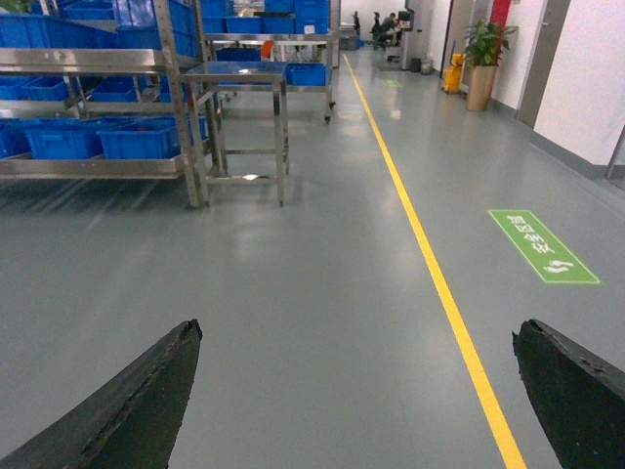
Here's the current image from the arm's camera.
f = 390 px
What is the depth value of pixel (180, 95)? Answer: Looks like 207.0 centimetres.
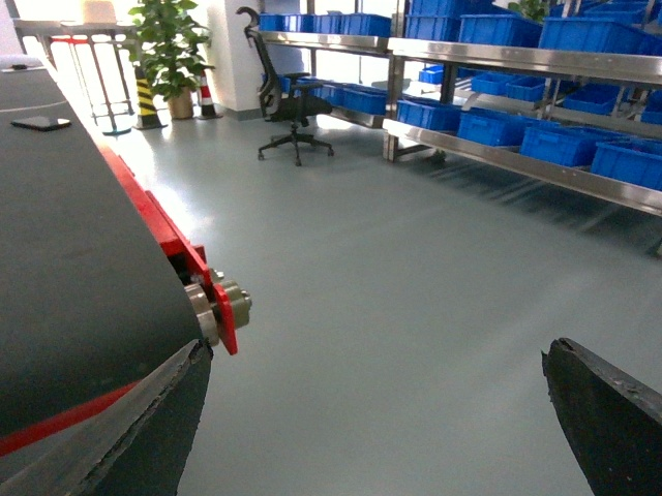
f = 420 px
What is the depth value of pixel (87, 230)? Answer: Looks like 62.5 centimetres.
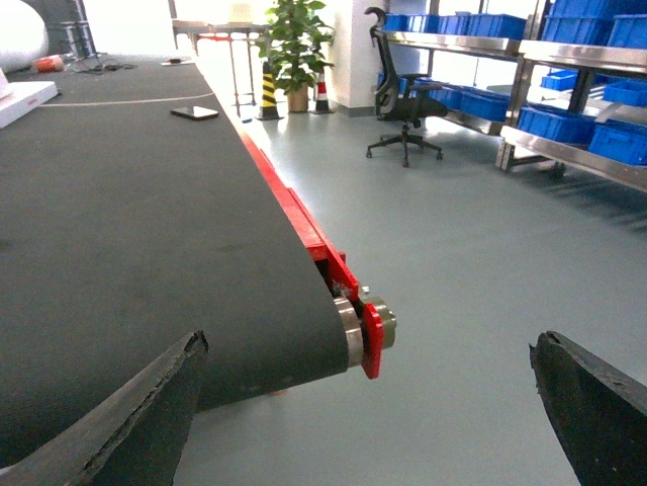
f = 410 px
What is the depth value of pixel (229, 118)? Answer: Looks like 121.1 centimetres.
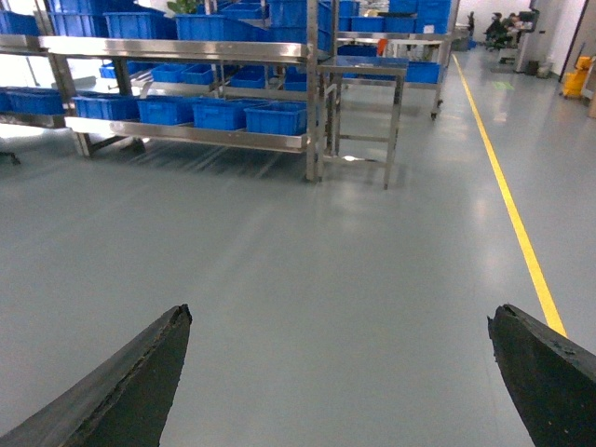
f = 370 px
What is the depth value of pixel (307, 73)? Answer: Looks like 225.0 centimetres.
